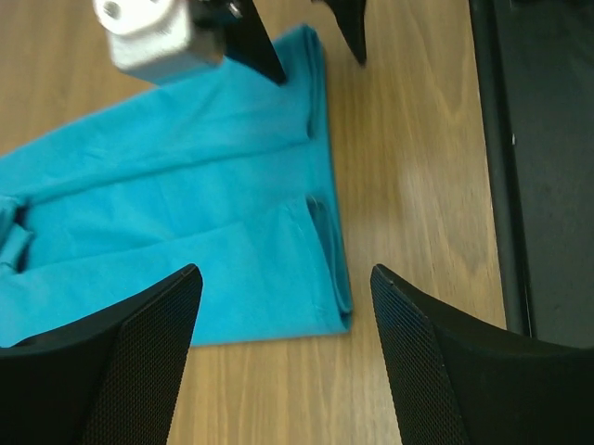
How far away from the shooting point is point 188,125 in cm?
34.0

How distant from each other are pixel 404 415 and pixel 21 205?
0.47 m

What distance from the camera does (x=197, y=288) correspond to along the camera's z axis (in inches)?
5.69

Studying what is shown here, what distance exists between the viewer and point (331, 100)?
11.08 inches

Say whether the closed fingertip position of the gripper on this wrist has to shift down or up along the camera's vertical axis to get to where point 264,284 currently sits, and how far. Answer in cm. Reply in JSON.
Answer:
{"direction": "down", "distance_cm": 2.3}

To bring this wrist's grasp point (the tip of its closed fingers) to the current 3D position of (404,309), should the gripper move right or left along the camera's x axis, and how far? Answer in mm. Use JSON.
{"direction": "right", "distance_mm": 36}

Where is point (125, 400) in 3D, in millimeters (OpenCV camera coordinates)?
(-42, 42, 86)

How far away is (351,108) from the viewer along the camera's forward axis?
0.895ft

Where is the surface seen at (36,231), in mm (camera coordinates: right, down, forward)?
(-295, 5, 403)

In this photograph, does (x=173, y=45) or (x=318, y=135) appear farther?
(x=318, y=135)

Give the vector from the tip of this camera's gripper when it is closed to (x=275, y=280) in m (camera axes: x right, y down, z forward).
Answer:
(-0.011, 0.020, 0.113)

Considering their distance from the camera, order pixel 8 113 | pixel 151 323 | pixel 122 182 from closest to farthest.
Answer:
pixel 151 323, pixel 122 182, pixel 8 113

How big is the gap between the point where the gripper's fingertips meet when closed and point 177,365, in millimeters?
52

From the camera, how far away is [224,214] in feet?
0.99

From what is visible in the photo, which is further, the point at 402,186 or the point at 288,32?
the point at 288,32

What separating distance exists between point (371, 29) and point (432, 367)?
27.2cm

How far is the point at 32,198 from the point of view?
16.13 inches

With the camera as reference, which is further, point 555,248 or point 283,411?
point 283,411

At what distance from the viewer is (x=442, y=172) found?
0.24 m

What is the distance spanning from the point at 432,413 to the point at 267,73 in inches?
10.05

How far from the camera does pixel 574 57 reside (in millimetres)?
214

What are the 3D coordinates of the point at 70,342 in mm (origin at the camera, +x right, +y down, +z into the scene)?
(-46, 23, 71)

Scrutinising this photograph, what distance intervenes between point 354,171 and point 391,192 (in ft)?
0.10

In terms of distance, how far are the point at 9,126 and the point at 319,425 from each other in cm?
54.1

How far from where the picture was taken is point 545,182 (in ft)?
0.68

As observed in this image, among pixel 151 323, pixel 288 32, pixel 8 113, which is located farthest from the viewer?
pixel 8 113
